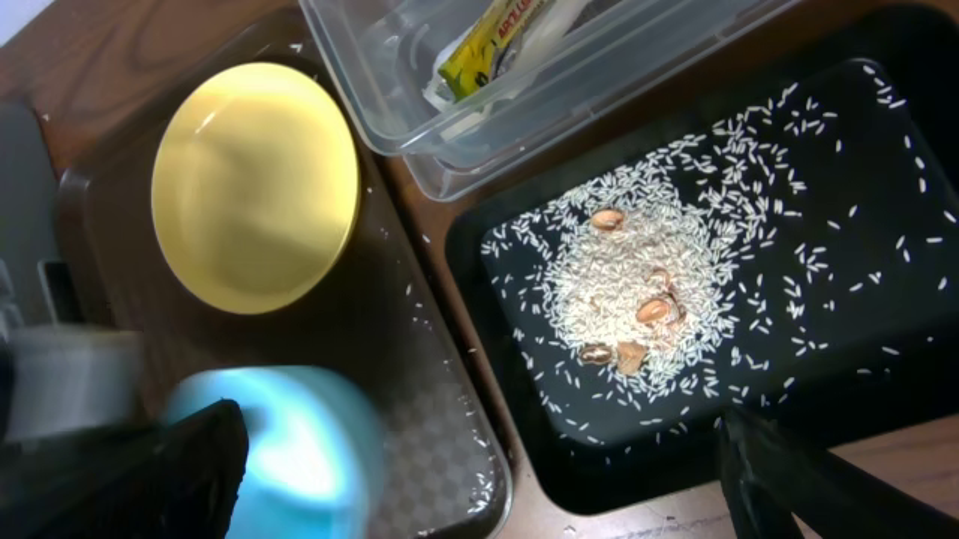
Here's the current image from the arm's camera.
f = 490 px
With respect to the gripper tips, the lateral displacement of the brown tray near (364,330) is 8.0 cm to the left.
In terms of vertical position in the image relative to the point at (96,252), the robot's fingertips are further down.
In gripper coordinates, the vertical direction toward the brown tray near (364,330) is down.
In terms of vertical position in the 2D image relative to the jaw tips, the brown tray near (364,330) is further up.
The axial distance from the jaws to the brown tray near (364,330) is 22.6 cm.
